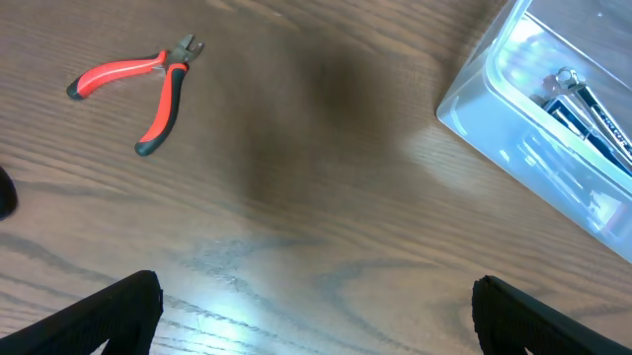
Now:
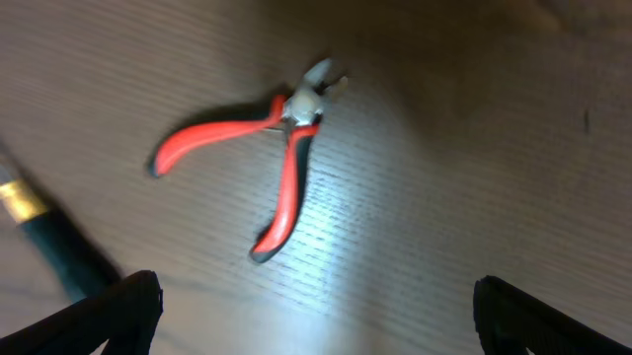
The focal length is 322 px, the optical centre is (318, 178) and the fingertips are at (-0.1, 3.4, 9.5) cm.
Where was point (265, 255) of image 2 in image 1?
[147, 146]
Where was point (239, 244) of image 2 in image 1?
[128, 151]
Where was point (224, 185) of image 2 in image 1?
[122, 109]
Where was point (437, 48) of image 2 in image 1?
[247, 36]
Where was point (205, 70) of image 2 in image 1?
[120, 43]
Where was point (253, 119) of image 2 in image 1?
[146, 62]
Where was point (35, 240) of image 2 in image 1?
out of view
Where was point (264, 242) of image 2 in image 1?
[146, 134]
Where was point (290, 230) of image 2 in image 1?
[168, 129]
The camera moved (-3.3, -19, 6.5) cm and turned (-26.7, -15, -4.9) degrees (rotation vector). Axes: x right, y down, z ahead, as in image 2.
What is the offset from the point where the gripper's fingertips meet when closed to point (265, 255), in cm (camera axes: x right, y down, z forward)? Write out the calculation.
In image 1: (147, 146)
Lens distortion: small
Corrected for the turn = (147, 146) rotated by (26.7, 15, 4.9) degrees = (235, -27)
Shift in y = -27 - 255 = -282 px
Pixels from centre = -27 - 178 = -205 px
Depth = (focal length * move down - pixels from centre * move ahead) / shift = (322 * (-19) - (-205) * 6.5) / (-282) = (-6118 - (-1332.5)) / (-282) = -4785.5 / (-282) = 17.0 cm
Right of the camera = (x - centre x) * depth / focal length = (265 - 318) * 17.0 / 322 = -2.8 cm
Down from the camera = (y - centre y) * depth / focal length = (255 - 178) * 17.0 / 322 = 4.1 cm
From the fingertips = (right, down, depth) - fingertips = (-2.8, 4.1, 17.0) - (-0.1, 3.4, 9.5) = (-2.7, 0.7, 7.5) cm
Would closing now pinch that exact spot? no
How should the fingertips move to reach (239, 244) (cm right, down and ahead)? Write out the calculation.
In image 1: (128, 151)
Lens distortion: small
Corrected for the turn = (128, 151) rotated by (26.7, 15, 4.9) degrees = (218, -20)
Shift in y = -20 - 244 = -264 px
Pixels from centre = -20 - 178 = -198 px
Depth = (focal length * move down - pixels from centre * move ahead) / shift = (322 * (-19) - (-198) * 6.5) / (-264) = (-6118 - (-1287)) / (-264) = -4831 / (-264) = 18.3 cm
Right of the camera = (x - centre x) * depth / focal length = (239 - 318) * 18.3 / 322 = -4.5 cm
Down from the camera = (y - centre y) * depth / focal length = (244 - 178) * 18.3 / 322 = 3.8 cm
From the fingertips = (right, down, depth) - fingertips = (-4.5, 3.8, 18.3) - (-0.1, 3.4, 9.5) = (-4.4, 0.4, 8.8) cm
Would closing now pinch that exact spot? no
